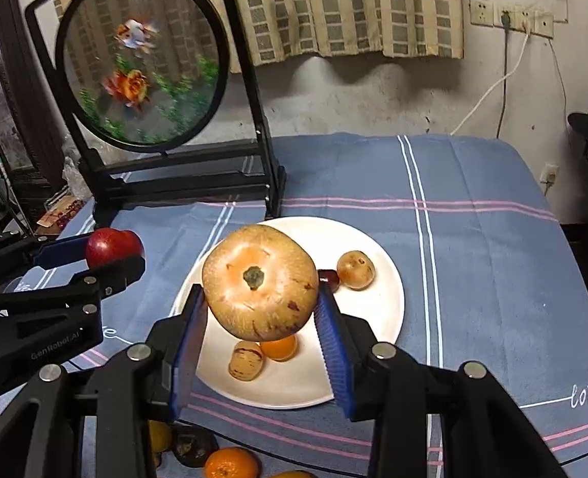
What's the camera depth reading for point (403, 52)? I'd estimate 0.706 meters.
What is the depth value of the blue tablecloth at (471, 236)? Depth: 0.374 meters.
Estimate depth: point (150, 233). Somewhere near 0.498 meters.
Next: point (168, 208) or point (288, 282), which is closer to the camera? Pretty sure it's point (288, 282).
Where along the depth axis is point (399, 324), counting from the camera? 0.296 meters or so.
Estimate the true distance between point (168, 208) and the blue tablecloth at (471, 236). That's roughly 0.500 meters.
